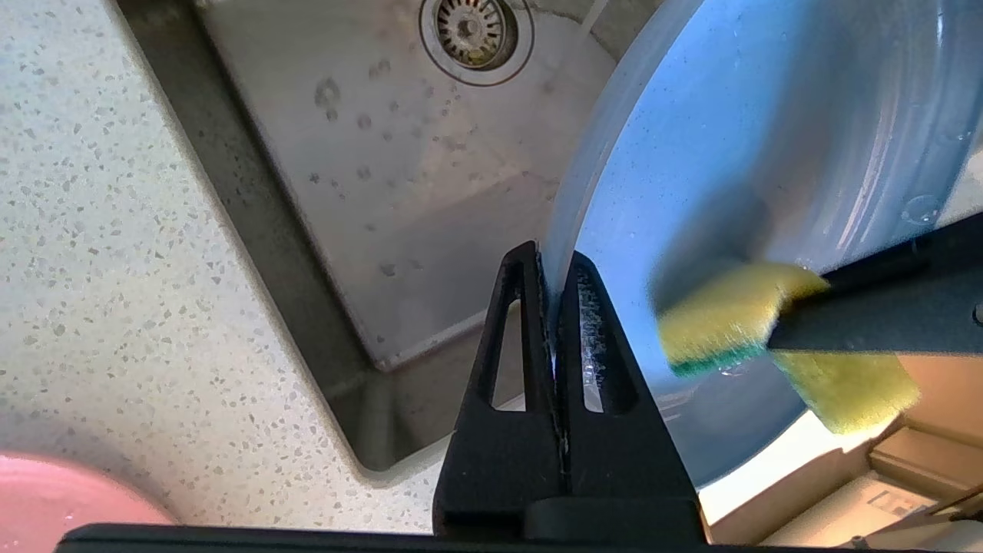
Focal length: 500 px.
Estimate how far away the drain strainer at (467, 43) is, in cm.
53.3
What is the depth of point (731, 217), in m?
0.184
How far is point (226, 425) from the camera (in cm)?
25.5
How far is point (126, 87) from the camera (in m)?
0.237
